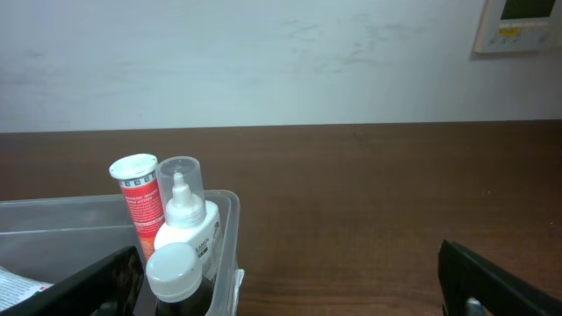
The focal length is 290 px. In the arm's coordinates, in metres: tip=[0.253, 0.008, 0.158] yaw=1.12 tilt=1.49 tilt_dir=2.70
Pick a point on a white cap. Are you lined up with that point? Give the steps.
White cap: at (174, 270)
Going straight down, the gripper lands: below the picture
Gap right in the picture ~ -0.062 m
Gap up in the picture ~ 0.043 m
Picture right, in the arm's axes = (cos(yaw), sin(yaw)) = (cos(1.12), sin(1.12)) = (0.436, 0.900)
Picture up, in the arm's axes = (-sin(yaw), cos(yaw)) = (-0.900, 0.436)
Move = gap right * picture right + gap up * picture up = -0.062 * (0.436, 0.900) + 0.043 * (-0.900, 0.436) = (-0.066, -0.037) m
Target = tip + move = (0.253, 0.008) + (-0.066, -0.037) = (0.187, -0.029) m
Length of the move = sqrt((-0.066)**2 + (-0.037)**2) = 0.076 m
Lined up (within 0.02 m)? 0.076 >= 0.02, so no
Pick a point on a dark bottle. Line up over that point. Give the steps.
Dark bottle: at (182, 290)
Going straight down, the gripper lands: below the picture
Gap right in the picture ~ -0.058 m
Gap up in the picture ~ 0.037 m
Picture right, in the arm's axes = (cos(yaw), sin(yaw)) = (cos(1.12), sin(1.12)) = (0.436, 0.900)
Picture up, in the arm's axes = (-sin(yaw), cos(yaw)) = (-0.900, 0.436)
Move = gap right * picture right + gap up * picture up = -0.058 * (0.436, 0.900) + 0.037 * (-0.900, 0.436) = (-0.059, -0.036) m
Target = tip + move = (0.253, 0.008) + (-0.059, -0.036) = (0.194, -0.028) m
Length of the move = sqrt((-0.059)**2 + (-0.036)**2) = 0.069 m
Lined up to begin with (within 0.02 m)? 0.069 >= 0.02, so no
